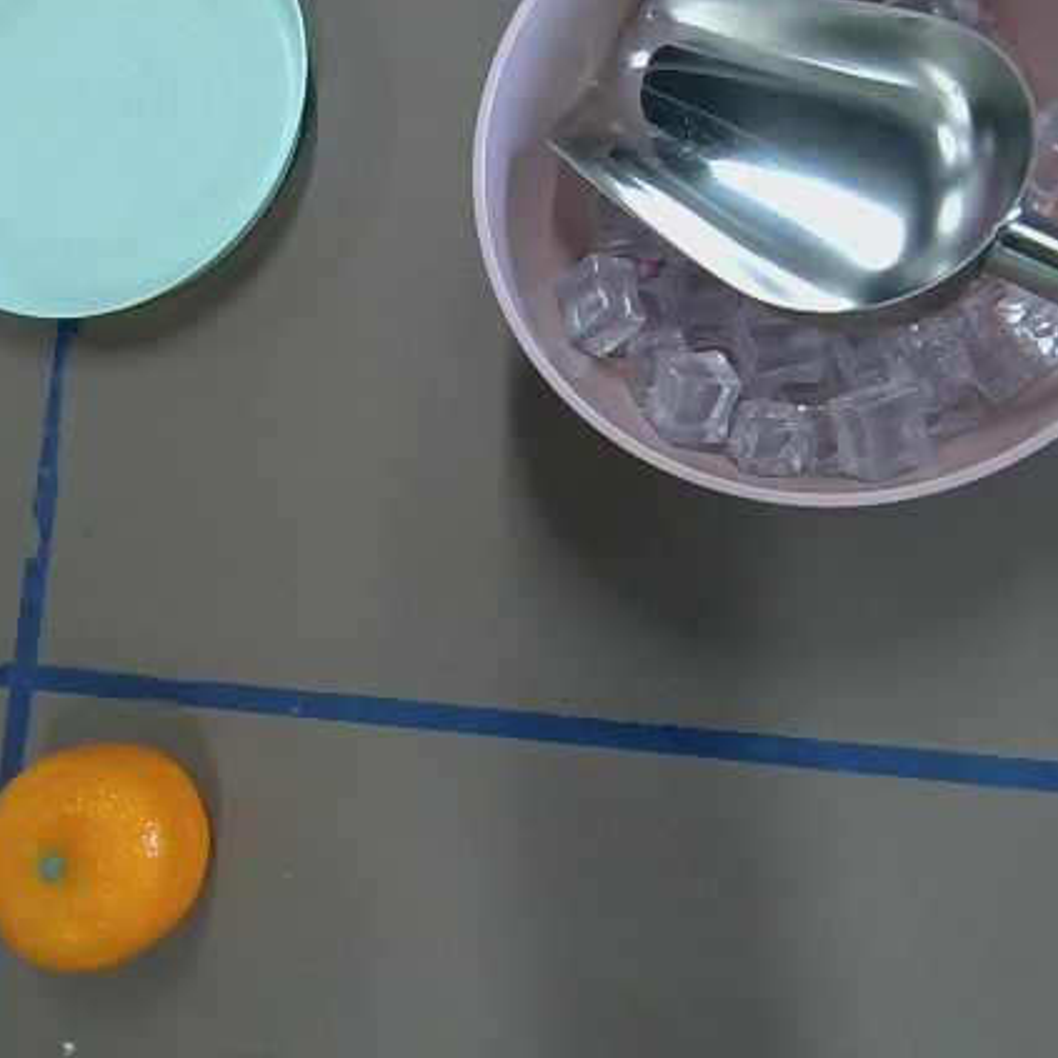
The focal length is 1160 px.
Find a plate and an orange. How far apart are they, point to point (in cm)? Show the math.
Plate: pixel (91, 88), depth ≈ 47.7 cm
Orange: pixel (96, 834), depth ≈ 38.3 cm
Difference across the image ≈ 27.9 cm
Depth difference = 47.7 − 38.3 = 9.4 cm
Straight-line distance = √(difference across the image² + depth difference²) = √(27.9² + 9.4²) = 29.4 cm
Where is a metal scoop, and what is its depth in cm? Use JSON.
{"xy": [824, 146], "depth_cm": 34.5}
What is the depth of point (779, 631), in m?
0.402
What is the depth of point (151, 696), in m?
0.440
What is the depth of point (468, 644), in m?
0.421
